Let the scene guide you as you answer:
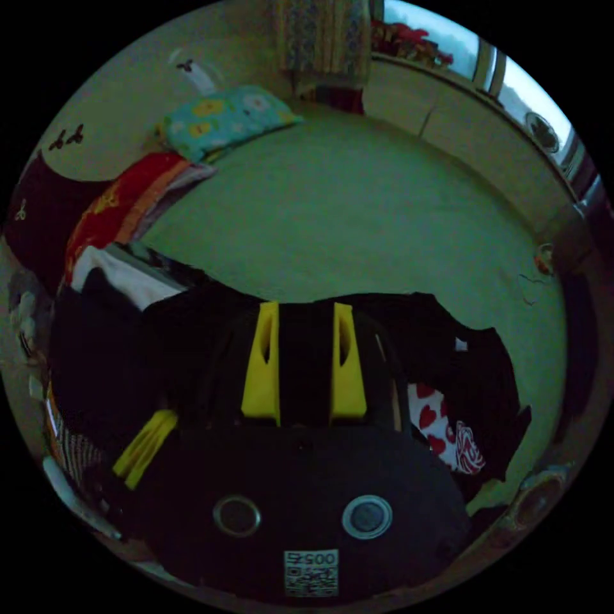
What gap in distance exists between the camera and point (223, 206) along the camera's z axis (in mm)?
417

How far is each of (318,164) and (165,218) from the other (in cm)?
53.2

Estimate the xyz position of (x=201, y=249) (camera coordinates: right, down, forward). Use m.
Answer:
(-0.257, -0.147, 0.369)

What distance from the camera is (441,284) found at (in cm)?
34.0

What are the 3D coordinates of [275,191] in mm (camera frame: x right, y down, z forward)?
(-93, -333, 430)

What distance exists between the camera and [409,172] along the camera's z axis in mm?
500

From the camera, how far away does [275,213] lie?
0.399 meters

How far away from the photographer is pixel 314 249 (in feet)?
1.183

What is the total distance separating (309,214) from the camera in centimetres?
39.5

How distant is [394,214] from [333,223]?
0.591 ft

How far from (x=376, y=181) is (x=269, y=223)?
37.2 cm

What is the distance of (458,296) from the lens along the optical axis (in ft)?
1.090

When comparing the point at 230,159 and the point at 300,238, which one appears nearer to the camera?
the point at 300,238

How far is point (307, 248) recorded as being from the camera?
1.186 feet

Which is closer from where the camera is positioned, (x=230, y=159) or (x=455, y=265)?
(x=455, y=265)

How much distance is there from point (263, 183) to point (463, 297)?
621 mm

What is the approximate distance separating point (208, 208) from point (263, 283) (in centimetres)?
32.6

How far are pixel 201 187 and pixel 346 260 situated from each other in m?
0.561

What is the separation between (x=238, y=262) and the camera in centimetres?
35.4

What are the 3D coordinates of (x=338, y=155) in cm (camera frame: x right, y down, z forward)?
(10.6, -57.9, 51.1)
